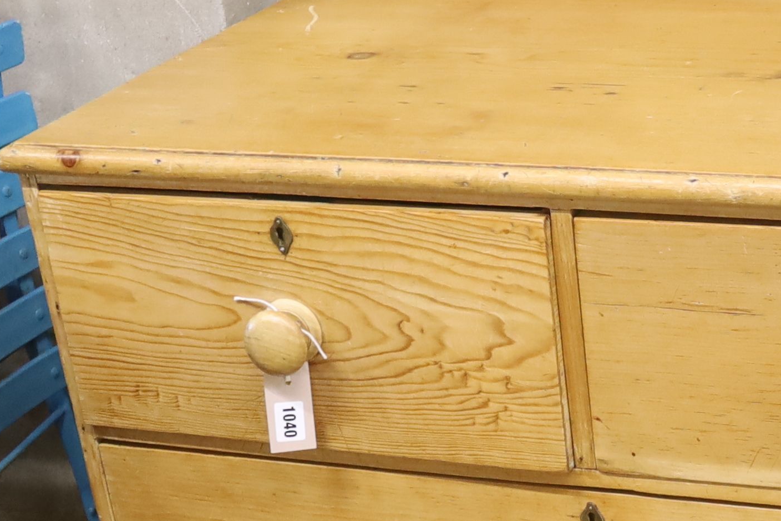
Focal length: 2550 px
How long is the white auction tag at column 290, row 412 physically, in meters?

That's around 0.06 m.

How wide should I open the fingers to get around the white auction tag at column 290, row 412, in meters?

Approximately 0.04 m.

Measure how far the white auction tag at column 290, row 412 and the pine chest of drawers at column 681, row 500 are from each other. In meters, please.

Somewhere around 0.31 m.

